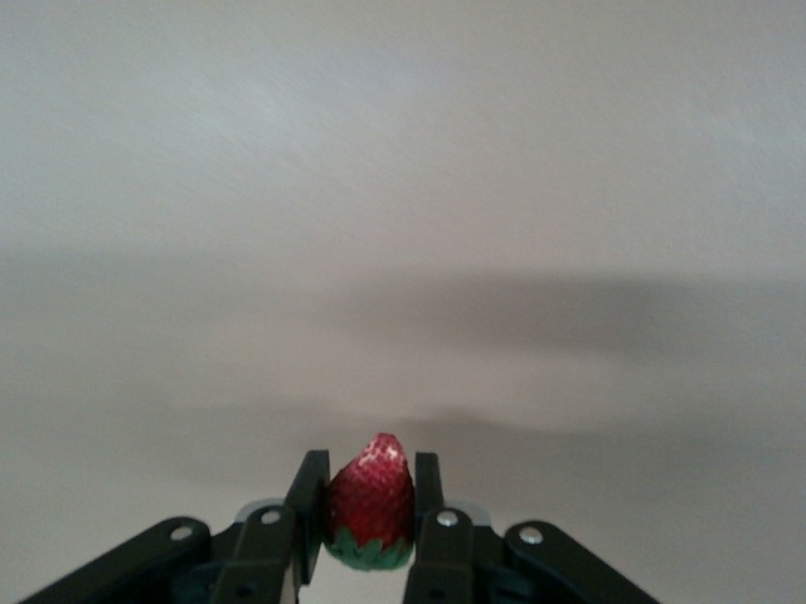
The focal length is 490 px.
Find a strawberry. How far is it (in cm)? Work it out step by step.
Pixel: (370, 493)
Edge pixels: (370, 442), (370, 569)
Size in the image = 569 - 442 = 127 px
Real size ~ 3.6 cm
Distance = focal length * real size / size in the image = 490 * 3.6 / 127 = 13.9 cm
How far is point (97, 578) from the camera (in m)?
0.096
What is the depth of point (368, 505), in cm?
13.8
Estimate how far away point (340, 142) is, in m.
0.191
